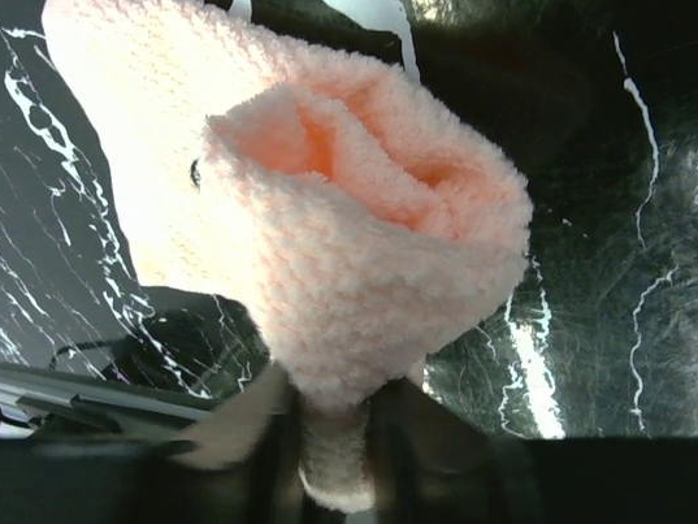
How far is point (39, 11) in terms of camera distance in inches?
7.46

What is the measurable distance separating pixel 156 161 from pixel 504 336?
143 millimetres

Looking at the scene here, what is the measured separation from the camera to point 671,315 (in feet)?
0.460

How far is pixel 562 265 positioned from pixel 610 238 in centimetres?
1.6

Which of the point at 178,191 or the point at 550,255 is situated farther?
the point at 178,191

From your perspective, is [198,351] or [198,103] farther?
[198,351]

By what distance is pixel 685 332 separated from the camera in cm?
14.1

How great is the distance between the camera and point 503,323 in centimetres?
16.9

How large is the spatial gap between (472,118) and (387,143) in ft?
0.081

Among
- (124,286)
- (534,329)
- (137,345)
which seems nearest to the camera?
(534,329)

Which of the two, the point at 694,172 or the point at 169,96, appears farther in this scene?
the point at 169,96

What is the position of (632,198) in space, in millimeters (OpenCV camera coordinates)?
(70, -16, 128)

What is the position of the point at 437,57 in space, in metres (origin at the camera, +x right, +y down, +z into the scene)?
(0.022, -0.051, 0.131)

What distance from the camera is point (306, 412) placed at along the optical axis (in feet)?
0.366

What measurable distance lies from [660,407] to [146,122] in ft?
0.649

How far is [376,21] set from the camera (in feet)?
0.437

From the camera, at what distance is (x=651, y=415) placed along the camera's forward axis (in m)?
0.162

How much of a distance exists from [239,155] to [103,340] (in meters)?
0.293

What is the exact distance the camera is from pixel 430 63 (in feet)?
0.436

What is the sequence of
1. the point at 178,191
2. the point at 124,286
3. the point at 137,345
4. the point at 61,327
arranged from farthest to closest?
the point at 61,327 → the point at 137,345 → the point at 124,286 → the point at 178,191

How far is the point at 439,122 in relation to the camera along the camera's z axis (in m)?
0.126

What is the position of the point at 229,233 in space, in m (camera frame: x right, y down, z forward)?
(-0.025, -0.006, 0.105)

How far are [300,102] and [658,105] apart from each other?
0.079m
